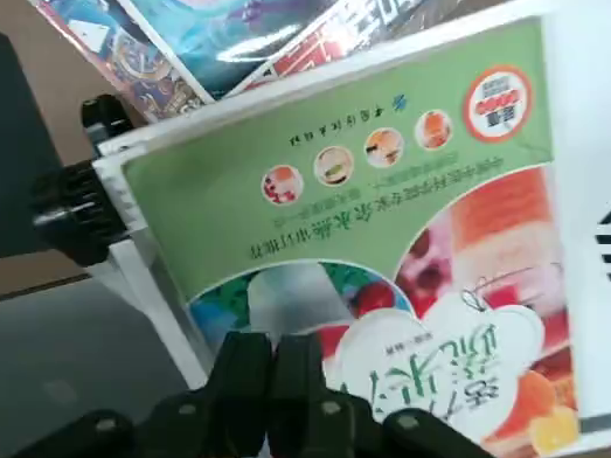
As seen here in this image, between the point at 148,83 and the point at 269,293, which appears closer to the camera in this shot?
the point at 269,293

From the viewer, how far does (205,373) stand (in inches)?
9.85

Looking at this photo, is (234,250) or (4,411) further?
(4,411)

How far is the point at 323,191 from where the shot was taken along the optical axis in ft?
0.630

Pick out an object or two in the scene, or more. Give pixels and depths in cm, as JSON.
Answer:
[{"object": "book", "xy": [356, 177], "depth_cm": 19.1}]

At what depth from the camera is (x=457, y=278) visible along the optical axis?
21.3 centimetres

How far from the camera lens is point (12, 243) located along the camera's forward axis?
363mm

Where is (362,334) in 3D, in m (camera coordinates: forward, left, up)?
(0.216, -0.027, -0.050)

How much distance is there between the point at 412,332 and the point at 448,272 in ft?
0.111

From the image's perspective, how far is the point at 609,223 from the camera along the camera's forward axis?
0.738 ft

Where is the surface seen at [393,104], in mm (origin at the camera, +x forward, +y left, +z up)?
(182, -36, 51)

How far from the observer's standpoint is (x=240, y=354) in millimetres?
129

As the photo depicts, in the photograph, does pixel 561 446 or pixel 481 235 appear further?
pixel 561 446

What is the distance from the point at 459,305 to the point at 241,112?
0.136 metres

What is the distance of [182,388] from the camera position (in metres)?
0.417

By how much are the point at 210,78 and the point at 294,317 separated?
6.15 inches

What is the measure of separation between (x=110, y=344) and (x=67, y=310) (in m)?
0.047

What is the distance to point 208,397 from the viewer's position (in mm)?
107
